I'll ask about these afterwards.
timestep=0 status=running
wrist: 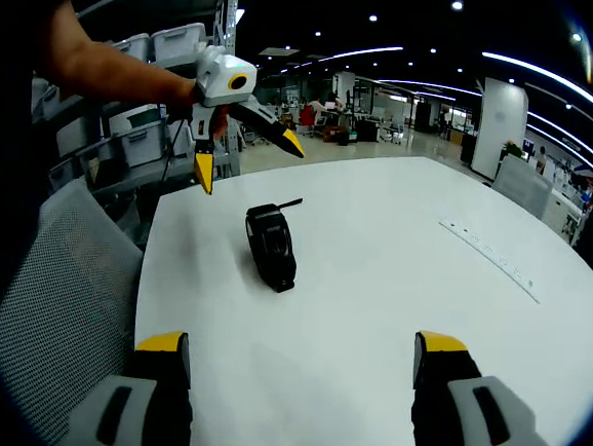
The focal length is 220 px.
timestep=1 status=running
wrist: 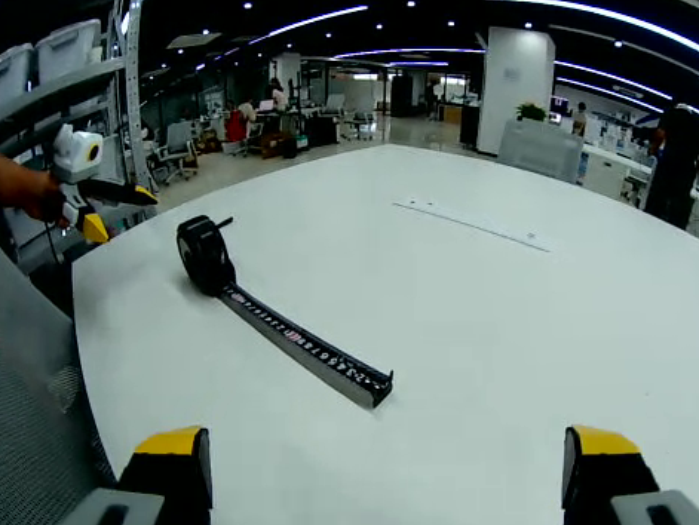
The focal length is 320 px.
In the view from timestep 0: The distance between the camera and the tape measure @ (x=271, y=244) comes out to 0.248 m.
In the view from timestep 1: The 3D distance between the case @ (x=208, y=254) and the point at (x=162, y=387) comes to 0.161 m.
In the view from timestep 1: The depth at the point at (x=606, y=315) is 0.287 m.
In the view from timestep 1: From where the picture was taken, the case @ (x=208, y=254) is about 0.342 m away.
